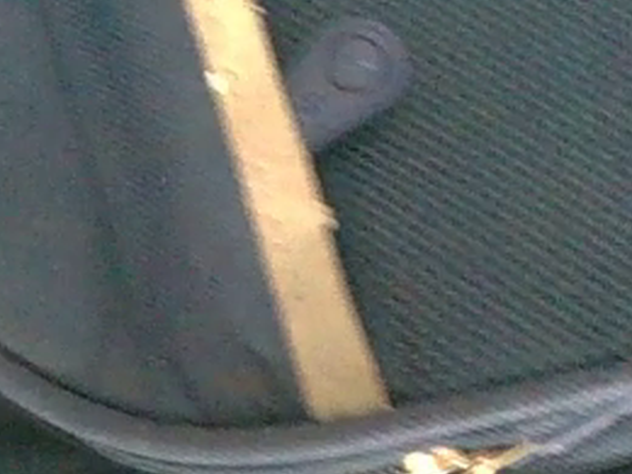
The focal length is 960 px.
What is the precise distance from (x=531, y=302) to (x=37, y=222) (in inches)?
2.52

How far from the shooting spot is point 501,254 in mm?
125

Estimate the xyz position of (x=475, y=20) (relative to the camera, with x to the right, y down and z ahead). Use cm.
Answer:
(2.2, -2.9, 13.8)

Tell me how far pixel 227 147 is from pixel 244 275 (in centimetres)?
1.7

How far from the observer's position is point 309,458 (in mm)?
113

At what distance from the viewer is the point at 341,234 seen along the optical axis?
0.123 m

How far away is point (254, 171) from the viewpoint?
0.122 m

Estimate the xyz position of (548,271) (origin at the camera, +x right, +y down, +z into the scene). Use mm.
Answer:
(30, 5, 125)

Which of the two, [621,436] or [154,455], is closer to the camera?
[154,455]

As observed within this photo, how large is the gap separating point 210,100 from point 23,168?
2.6cm

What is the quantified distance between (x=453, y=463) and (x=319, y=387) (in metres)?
0.021

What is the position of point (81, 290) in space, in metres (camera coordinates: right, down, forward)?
(-0.030, 0.007, 0.120)

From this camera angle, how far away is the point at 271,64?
0.128 meters

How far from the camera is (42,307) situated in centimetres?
11.8

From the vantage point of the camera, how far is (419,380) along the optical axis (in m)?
0.118

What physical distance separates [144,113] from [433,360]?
4.9 cm

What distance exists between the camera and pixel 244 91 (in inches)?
4.92

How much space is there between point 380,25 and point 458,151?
20 millimetres

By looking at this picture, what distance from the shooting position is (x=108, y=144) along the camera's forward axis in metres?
0.126
